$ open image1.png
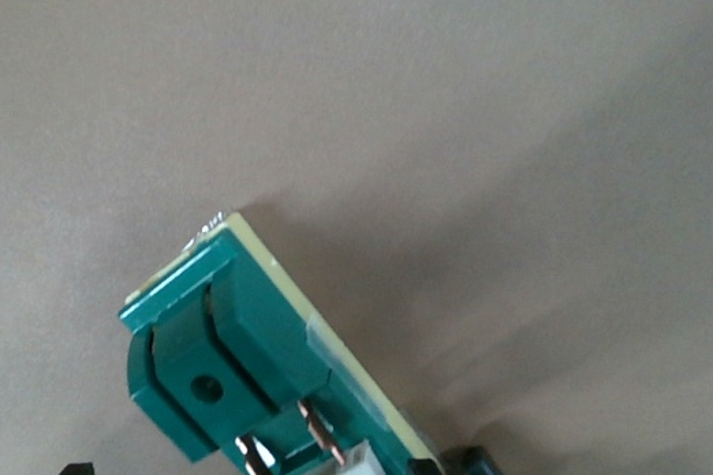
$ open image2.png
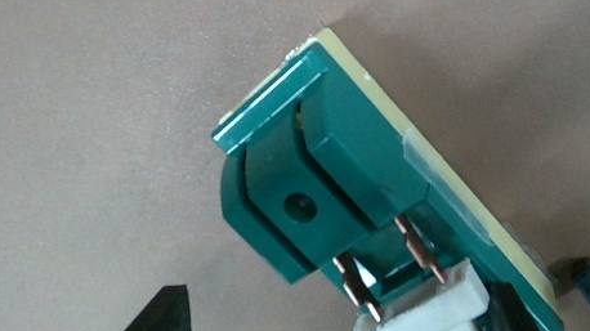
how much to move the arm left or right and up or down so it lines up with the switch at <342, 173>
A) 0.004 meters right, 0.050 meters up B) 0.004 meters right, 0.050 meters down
A
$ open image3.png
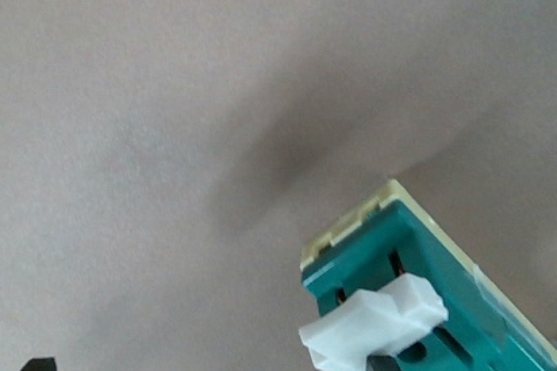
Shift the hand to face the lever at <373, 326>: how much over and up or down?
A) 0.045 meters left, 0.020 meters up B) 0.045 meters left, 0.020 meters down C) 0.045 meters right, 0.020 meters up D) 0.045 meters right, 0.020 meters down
C
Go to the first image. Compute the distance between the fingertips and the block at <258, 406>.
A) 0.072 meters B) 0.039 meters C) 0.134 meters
B
